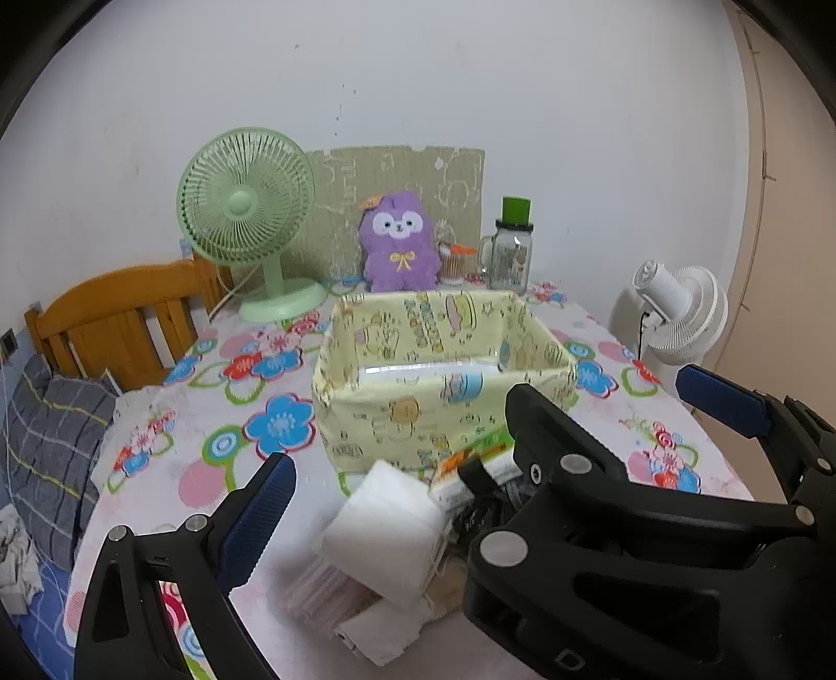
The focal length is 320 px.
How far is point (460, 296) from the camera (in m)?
0.335
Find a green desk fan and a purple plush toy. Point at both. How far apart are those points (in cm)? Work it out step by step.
Green desk fan: at (245, 192), depth ≈ 34.1 cm
Purple plush toy: at (396, 232), depth ≈ 53.4 cm
Offset across the image ≈ 19.4 cm
Depth offset = 53.4 - 34.1 = 19.3 cm
Straight-line distance = sqrt(offset across the image^2 + depth offset^2) = sqrt(19.4^2 + 19.3^2) = 27.4 cm
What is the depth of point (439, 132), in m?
0.520
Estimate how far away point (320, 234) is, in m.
0.606
